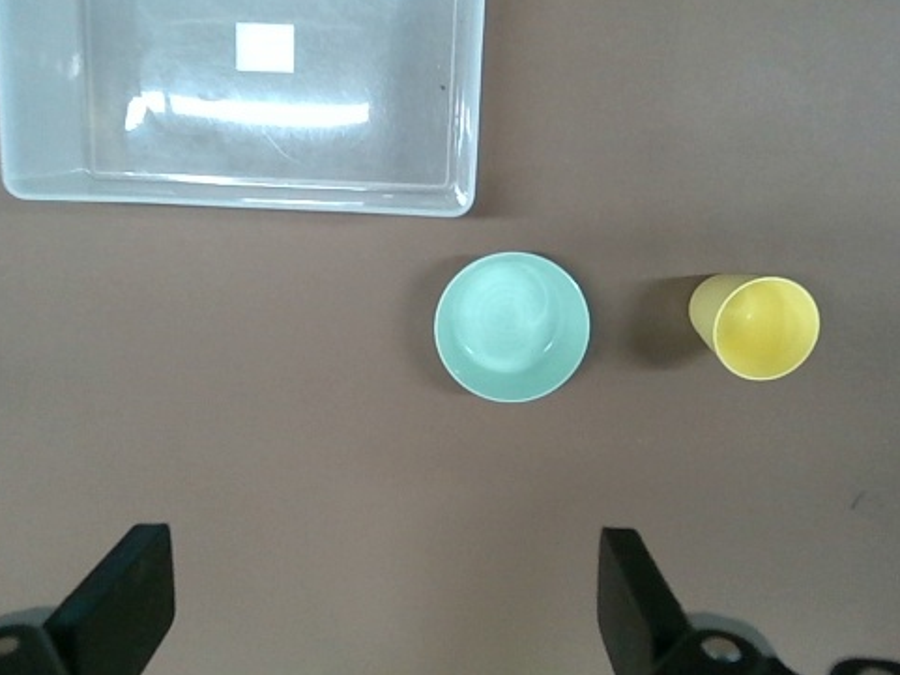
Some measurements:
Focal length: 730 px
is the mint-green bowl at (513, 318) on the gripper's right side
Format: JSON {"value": true}
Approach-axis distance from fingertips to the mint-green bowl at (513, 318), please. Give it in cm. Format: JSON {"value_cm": 44.3}
